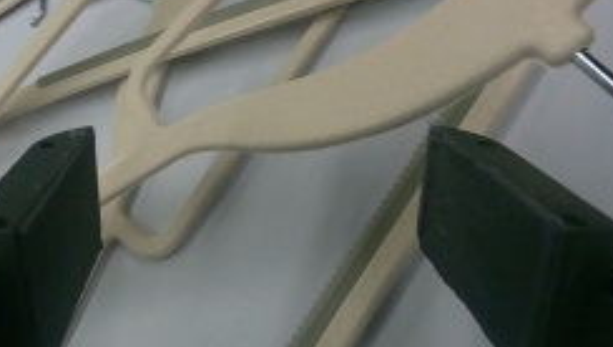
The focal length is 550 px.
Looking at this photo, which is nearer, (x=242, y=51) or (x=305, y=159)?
(x=305, y=159)

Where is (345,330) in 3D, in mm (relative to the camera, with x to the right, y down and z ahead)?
(8, 36, 133)

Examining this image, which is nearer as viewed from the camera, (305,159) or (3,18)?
(305,159)

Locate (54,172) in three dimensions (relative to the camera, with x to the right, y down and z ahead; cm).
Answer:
(-3.8, 0.0, 7.8)

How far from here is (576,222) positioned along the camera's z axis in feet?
0.243

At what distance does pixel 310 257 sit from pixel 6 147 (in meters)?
0.138

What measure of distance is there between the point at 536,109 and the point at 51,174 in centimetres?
11.4

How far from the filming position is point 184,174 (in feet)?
0.552

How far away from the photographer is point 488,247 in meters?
0.086

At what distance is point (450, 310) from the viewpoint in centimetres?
13.0

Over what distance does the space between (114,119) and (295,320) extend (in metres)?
0.095

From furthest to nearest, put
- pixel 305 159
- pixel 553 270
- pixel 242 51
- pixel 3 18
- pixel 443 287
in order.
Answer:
pixel 3 18 → pixel 242 51 → pixel 305 159 → pixel 443 287 → pixel 553 270

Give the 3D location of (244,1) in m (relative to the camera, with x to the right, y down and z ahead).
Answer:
(-0.021, -0.060, 0.184)

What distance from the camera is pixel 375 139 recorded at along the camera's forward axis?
0.497 feet

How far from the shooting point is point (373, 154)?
15.0cm

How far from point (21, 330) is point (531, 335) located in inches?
2.61

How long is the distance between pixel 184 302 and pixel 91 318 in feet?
0.106

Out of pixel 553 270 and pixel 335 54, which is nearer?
pixel 553 270

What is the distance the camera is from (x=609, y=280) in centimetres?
7.6

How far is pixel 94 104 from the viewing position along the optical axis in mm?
195

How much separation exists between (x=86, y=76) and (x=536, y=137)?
0.495 feet

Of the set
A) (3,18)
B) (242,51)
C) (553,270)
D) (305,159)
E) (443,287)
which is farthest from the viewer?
(3,18)

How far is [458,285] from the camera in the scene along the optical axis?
3.71 inches
